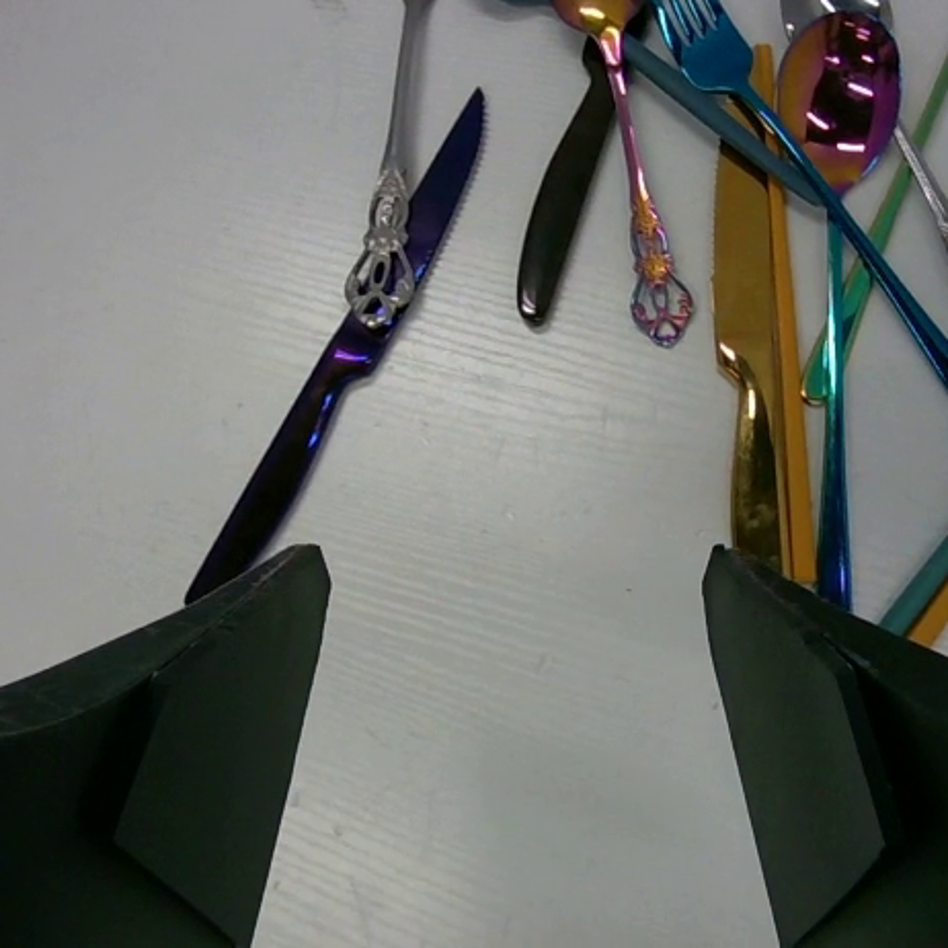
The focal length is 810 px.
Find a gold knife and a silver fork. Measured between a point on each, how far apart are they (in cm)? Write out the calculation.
Gold knife: pixel (756, 343), depth ≈ 25.9 cm
Silver fork: pixel (378, 290), depth ≈ 28.2 cm
Gap across the image ≈ 12.7 cm
Depth gap = 28.2 − 25.9 = 2.3 cm
Distance = √(gap across the image² + depth gap²) = √(12.7² + 2.3²) = 12.9 cm
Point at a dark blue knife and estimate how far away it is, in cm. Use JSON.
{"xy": [360, 341], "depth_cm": 28.5}
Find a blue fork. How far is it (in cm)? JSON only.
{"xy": [715, 56], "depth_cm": 27.8}
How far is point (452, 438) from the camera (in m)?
0.275
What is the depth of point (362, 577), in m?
0.272
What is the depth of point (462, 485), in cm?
27.2
